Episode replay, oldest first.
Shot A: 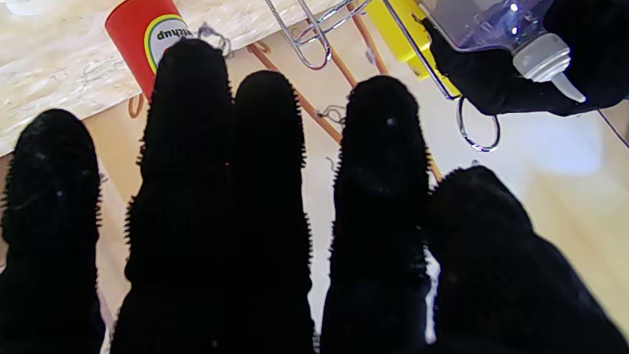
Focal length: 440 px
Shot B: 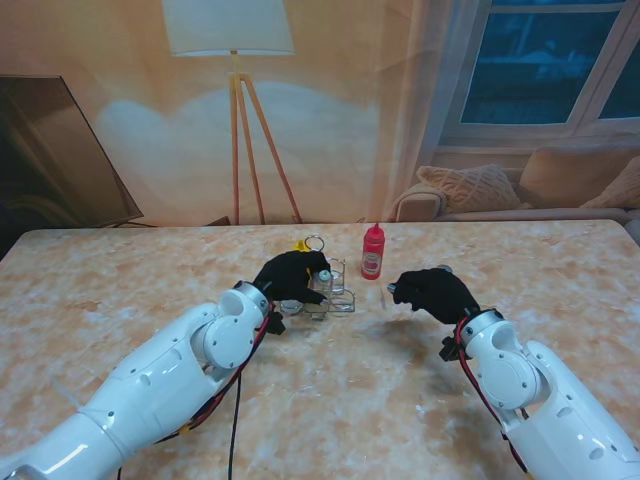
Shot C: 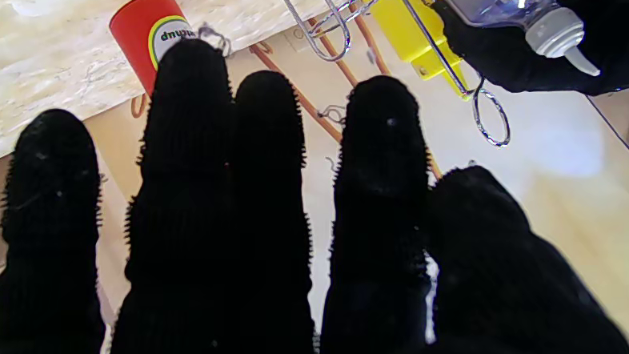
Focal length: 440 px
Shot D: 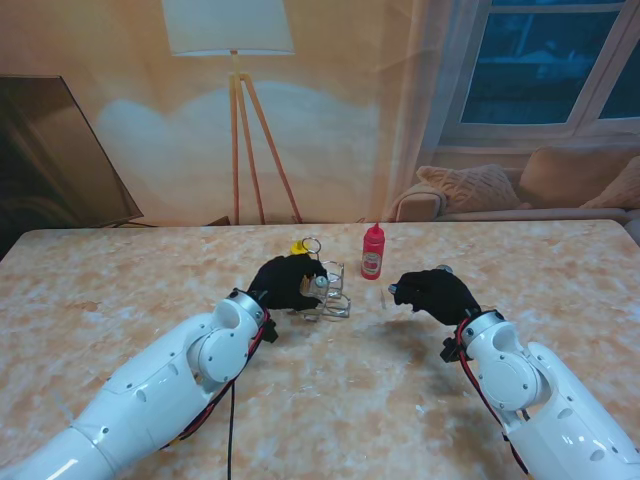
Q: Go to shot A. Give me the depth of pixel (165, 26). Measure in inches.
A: 10 in
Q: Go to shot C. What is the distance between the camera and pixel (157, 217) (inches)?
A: 3 in
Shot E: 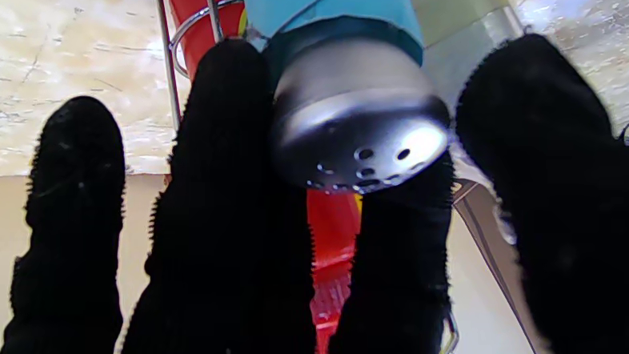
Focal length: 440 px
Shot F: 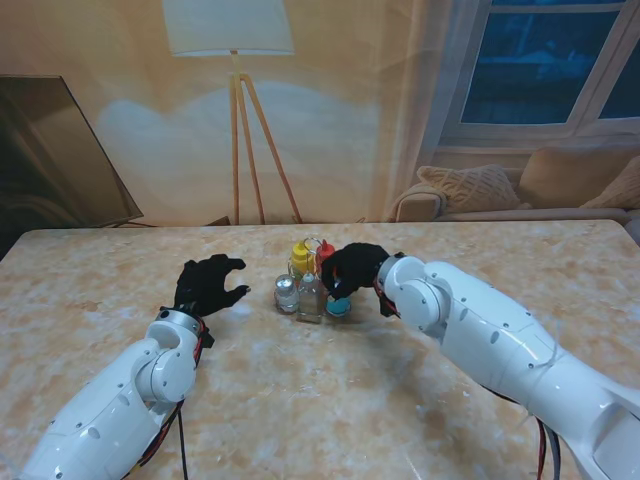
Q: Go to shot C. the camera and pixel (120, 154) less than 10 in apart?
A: No
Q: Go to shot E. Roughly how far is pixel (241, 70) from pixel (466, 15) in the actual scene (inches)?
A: 3 in
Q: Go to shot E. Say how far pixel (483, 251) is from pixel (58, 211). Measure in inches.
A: 25 in
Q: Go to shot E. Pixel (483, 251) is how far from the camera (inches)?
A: 25 in
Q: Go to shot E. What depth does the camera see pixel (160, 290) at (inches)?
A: 3 in
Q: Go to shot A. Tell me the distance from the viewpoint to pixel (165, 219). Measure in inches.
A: 3 in
